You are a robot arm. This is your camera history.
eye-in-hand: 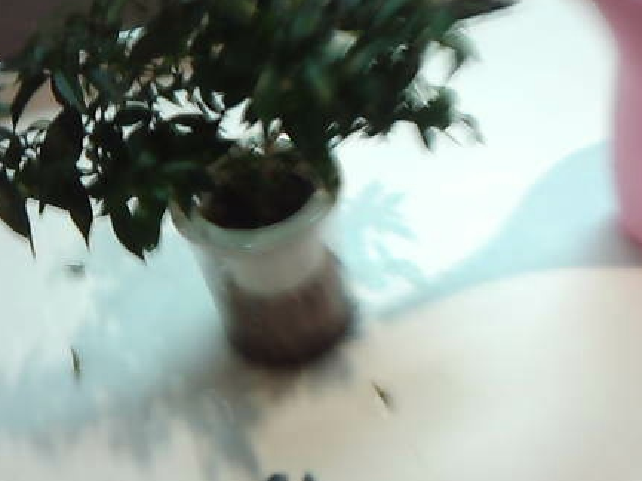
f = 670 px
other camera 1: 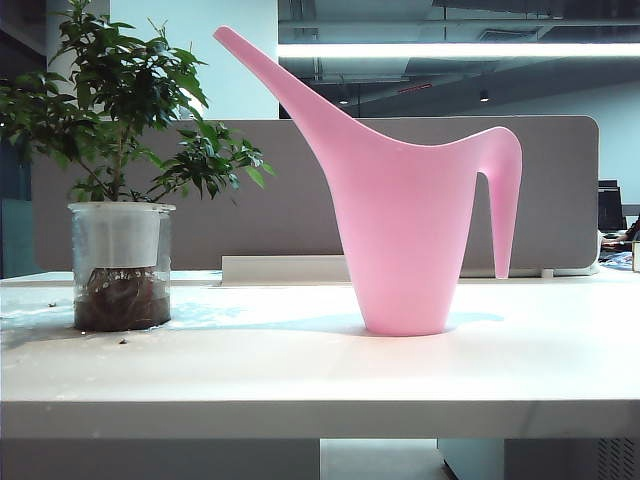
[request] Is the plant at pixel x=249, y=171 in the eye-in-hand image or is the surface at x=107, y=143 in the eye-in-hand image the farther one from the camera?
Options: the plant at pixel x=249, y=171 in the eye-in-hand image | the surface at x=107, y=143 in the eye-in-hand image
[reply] the plant at pixel x=249, y=171 in the eye-in-hand image
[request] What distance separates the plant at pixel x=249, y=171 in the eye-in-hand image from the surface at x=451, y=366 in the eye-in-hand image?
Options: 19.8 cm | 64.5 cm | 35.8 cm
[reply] 19.8 cm
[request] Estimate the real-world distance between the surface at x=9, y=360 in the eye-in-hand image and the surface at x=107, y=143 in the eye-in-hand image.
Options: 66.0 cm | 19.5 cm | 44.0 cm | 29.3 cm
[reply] 29.3 cm
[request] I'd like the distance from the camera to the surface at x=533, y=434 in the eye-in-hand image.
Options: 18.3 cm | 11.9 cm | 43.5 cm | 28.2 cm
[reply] 43.5 cm
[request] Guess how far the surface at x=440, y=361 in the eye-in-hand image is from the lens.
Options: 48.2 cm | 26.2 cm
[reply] 48.2 cm
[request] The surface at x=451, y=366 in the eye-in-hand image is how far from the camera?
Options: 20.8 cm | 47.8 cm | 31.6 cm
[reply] 47.8 cm
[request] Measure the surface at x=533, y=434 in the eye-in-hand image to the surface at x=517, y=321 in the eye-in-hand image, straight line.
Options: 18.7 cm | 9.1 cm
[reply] 9.1 cm
